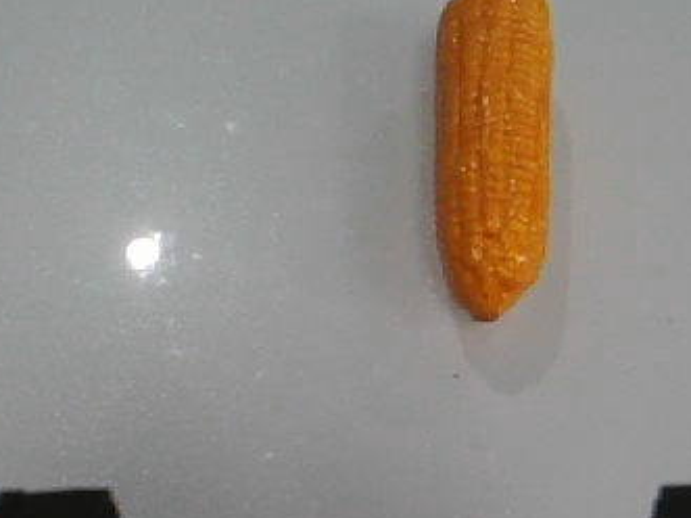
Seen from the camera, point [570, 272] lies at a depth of 0.37 meters.
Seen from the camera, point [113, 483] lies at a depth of 0.33 meters.
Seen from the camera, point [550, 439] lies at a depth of 0.34 meters.
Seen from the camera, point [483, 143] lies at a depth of 0.35 meters.
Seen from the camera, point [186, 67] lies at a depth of 0.42 meters.
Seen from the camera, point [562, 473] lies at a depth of 0.33 meters.
